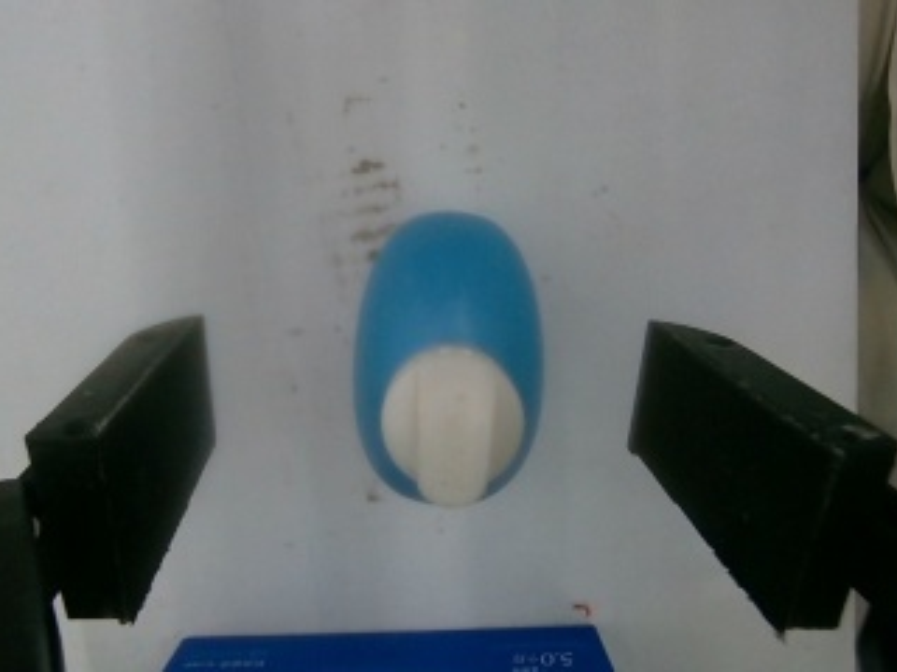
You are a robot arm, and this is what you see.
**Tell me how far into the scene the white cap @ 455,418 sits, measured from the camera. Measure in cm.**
Roughly 13.3 centimetres.

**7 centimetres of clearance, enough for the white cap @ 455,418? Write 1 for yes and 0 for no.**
1

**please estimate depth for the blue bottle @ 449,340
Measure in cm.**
Roughly 15.0 centimetres.

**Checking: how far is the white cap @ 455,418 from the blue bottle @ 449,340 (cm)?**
Roughly 2.4 centimetres.

